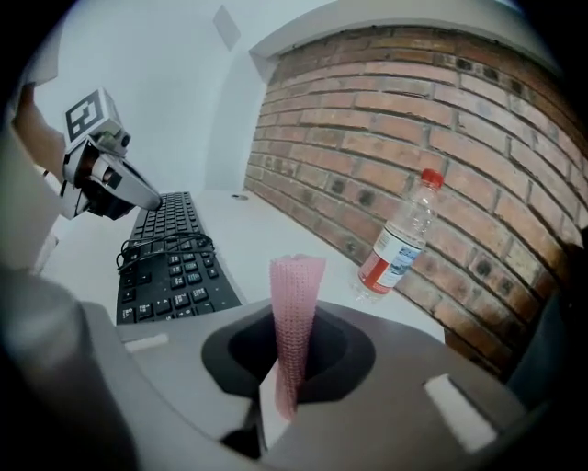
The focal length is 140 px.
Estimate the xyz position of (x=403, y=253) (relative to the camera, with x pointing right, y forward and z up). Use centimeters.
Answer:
(14.5, 15.6, -3.0)

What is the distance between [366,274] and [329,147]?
0.324 m

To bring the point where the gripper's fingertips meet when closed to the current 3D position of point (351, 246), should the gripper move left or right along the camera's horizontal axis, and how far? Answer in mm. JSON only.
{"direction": "right", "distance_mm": 147}

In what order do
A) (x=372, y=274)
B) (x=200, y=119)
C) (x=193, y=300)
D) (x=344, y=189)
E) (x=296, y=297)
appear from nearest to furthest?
(x=296, y=297), (x=193, y=300), (x=372, y=274), (x=344, y=189), (x=200, y=119)

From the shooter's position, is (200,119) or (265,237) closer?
(265,237)

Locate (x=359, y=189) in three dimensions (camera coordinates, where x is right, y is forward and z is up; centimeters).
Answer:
(15.1, 29.8, 9.8)

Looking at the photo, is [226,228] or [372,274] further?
[226,228]

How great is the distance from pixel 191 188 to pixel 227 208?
342mm

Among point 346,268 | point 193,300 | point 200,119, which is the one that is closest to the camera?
point 193,300

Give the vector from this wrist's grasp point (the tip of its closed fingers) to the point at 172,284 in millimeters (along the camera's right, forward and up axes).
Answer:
(-123, 7, -4)

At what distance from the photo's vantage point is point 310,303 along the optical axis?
7.5 centimetres

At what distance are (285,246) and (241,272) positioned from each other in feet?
0.412

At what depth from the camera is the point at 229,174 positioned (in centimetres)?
62.0

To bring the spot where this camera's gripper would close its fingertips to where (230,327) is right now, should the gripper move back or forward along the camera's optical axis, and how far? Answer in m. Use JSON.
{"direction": "back", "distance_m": 0.049}

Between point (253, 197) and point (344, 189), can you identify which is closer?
point (344, 189)

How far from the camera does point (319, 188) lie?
37.4 cm

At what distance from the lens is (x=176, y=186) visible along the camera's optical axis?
0.502 meters

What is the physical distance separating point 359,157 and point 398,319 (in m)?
0.344

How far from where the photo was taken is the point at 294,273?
71 millimetres

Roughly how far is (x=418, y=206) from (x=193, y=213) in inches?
15.14

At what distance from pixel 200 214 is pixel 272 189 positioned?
0.918ft

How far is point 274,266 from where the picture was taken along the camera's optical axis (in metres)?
0.076

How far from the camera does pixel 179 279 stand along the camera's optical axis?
0.400ft

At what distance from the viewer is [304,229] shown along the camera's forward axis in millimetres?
415

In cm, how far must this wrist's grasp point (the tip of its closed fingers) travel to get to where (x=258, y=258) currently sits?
14.9

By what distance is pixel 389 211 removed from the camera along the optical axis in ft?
0.851

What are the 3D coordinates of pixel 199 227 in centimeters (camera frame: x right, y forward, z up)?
(-16.9, 21.8, 0.6)
